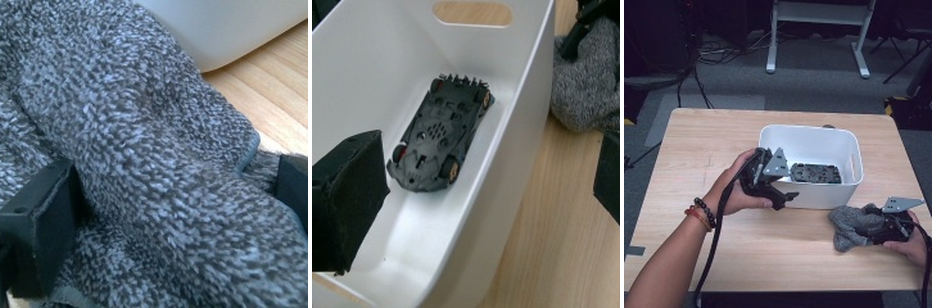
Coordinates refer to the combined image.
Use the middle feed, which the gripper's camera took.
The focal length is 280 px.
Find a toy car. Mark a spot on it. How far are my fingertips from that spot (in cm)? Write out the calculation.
Where the fingertips would meet: at (496, 159), depth ~ 11.2 cm
Toy car: at (438, 134), depth ~ 28.6 cm
Ahead = object depth - fingertip depth = 28.6 - 11.2 = 17.4 cm
Right of the fingertips ~ -4.4 cm
Down from the fingertips ~ -2.3 cm
Total distance = sqrt(ahead**2 + right**2 + down**2) = sqrt(17.4**2 + (-4.4)**2 + (-2.3)**2) = 18.1 cm
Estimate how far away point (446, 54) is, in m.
0.323
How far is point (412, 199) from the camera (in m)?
0.298
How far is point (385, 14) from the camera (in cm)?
27.4
